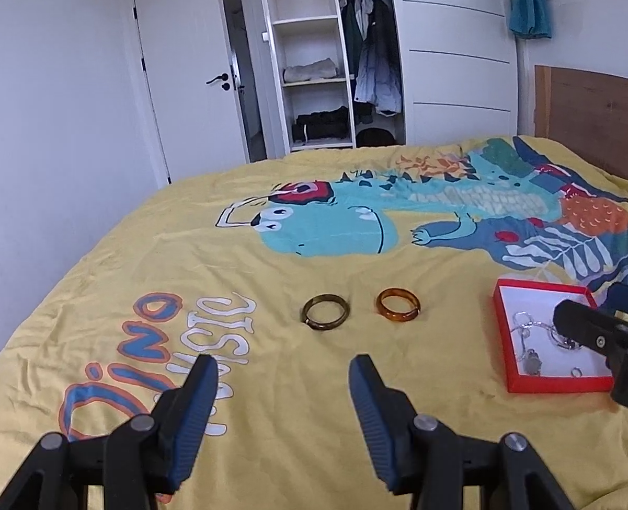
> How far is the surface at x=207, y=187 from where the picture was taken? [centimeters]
116.5 cm.
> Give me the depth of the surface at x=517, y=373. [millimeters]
330 mm.
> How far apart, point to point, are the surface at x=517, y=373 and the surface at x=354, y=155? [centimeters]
109.0 cm.
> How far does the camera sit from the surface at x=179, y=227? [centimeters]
86.2 cm.
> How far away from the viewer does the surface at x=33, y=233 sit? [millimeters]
1151 mm.
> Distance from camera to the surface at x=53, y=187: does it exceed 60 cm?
Yes.
